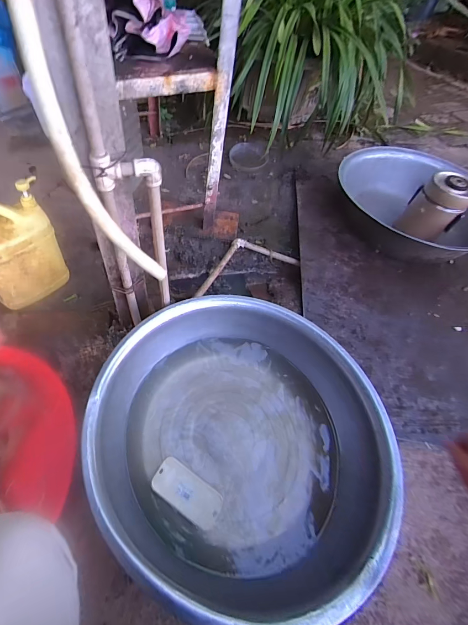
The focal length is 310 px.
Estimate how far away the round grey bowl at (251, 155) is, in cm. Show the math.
Opposite edges: (228, 157), (269, 157)
True size ≈ 18.5 cm
Size in the image = 269 − 228 = 41 px
Depth = focal length × true size ÷ size in the image = 310 × 18.5 ÷ 41 = 139.9 cm
